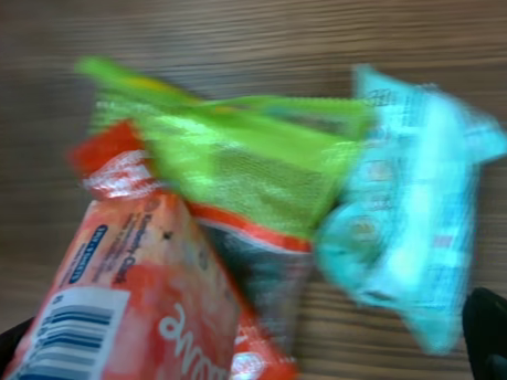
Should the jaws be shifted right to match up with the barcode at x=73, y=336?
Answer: No.
